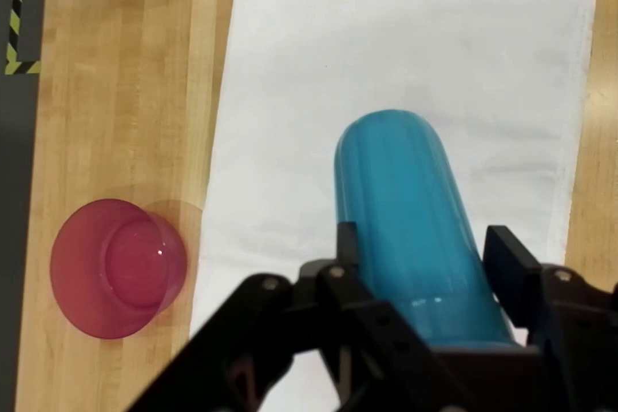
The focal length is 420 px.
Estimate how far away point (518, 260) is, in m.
0.136
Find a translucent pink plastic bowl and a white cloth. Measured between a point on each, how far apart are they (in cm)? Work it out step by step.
Translucent pink plastic bowl: at (118, 252), depth ≈ 42.4 cm
White cloth: at (472, 62), depth ≈ 34.8 cm
Difference across the image ≈ 37.4 cm
Depth difference = 42.4 - 34.8 = 7.6 cm
Total distance = sqrt(difference across the image^2 + depth difference^2) = sqrt(37.4^2 + 7.6^2) = 38.2 cm
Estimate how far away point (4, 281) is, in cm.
176.8
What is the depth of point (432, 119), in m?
0.353
